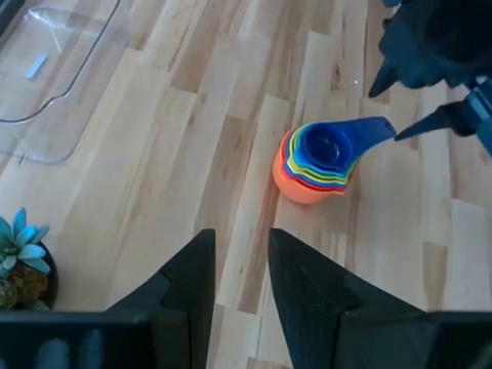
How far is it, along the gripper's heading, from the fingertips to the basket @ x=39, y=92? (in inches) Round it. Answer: 13 in
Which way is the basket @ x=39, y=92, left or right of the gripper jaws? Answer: Left
